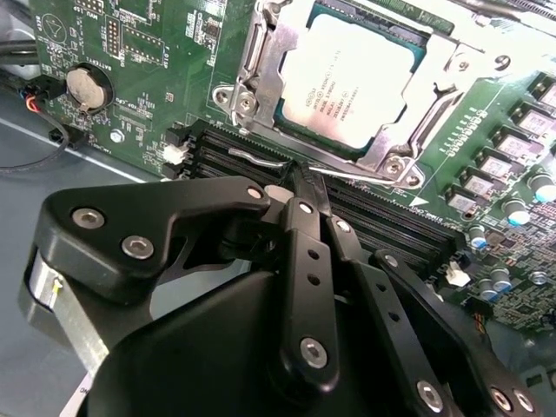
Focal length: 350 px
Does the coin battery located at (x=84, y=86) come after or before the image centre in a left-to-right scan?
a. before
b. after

a

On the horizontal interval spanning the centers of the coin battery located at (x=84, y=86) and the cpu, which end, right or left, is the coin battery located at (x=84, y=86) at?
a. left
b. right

a

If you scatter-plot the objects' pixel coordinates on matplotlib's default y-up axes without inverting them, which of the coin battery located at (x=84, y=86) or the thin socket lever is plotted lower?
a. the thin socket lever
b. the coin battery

b

